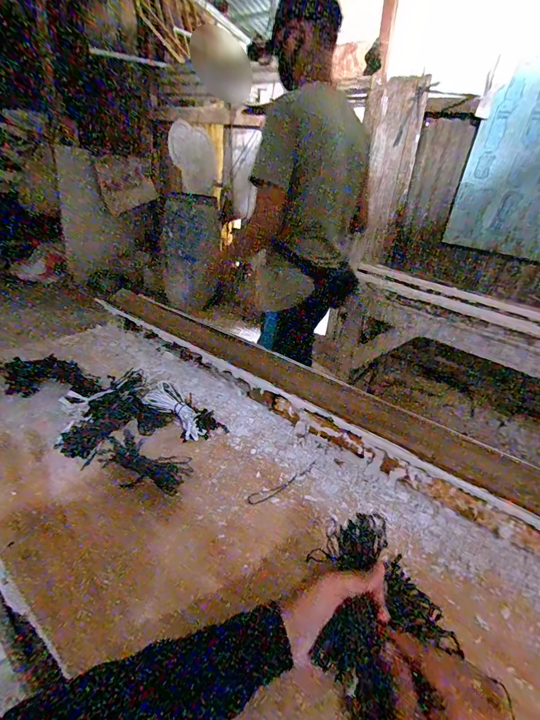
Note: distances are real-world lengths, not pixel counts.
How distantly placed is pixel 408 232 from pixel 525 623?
214.3 centimetres

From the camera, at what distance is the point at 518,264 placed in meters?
1.949

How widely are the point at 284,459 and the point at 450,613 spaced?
0.293 metres

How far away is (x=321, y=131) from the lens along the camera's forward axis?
1.136m

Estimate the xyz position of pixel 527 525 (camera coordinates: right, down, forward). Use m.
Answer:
(0.351, 0.225, 0.487)

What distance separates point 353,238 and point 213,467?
102.8cm

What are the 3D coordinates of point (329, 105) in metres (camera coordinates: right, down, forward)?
(0.182, -0.784, 1.101)

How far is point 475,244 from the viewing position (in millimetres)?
2052

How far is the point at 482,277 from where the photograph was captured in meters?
2.079

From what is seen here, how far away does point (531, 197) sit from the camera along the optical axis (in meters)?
1.828

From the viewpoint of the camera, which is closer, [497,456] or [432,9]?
[497,456]

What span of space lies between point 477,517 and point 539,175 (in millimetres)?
2007

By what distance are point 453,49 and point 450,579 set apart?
240.3 cm

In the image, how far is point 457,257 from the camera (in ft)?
6.980

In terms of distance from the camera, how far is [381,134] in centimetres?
203.9

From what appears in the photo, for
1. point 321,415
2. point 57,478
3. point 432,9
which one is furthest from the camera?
point 432,9

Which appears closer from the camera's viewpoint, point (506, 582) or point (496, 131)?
point (506, 582)

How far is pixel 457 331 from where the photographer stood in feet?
4.392

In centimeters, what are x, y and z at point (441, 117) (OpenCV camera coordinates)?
(92.2, -130.5, 192.7)

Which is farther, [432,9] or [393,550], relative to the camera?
[432,9]

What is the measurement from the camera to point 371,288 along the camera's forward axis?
1446 millimetres

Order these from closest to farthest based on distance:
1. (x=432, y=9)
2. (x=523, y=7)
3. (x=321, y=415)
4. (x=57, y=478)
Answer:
(x=57, y=478) → (x=321, y=415) → (x=523, y=7) → (x=432, y=9)

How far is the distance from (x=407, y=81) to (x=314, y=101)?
1109mm
